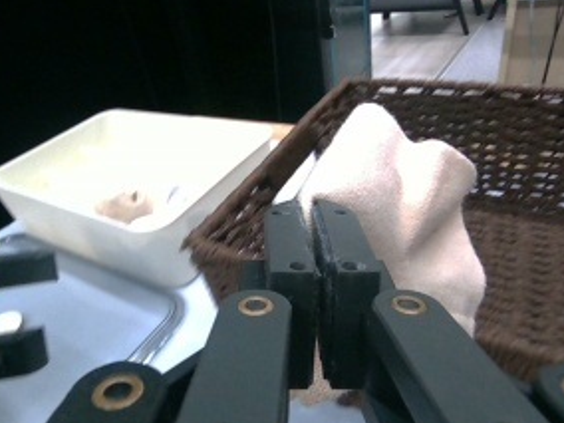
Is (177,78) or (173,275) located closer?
(173,275)

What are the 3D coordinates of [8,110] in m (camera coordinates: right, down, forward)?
(-0.725, -0.269, 1.121)

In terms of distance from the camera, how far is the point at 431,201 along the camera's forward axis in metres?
0.142

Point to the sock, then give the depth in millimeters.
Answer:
[406,193], 145 millimeters

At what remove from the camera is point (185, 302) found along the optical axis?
0.381 meters

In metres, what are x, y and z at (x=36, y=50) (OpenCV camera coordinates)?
(-0.669, -0.439, 1.155)

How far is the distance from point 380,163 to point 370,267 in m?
0.068

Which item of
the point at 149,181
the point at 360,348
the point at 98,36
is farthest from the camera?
the point at 98,36

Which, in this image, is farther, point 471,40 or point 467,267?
point 471,40

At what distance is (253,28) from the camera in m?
1.454

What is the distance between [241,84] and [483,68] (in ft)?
5.019

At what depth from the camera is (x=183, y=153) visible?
567 millimetres

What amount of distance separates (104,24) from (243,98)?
21.01 inches

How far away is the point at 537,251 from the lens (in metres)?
0.360

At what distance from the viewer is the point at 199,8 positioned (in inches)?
59.77

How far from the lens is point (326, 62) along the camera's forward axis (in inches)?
64.93

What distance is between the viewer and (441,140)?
41.2cm

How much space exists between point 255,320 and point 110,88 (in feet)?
4.920
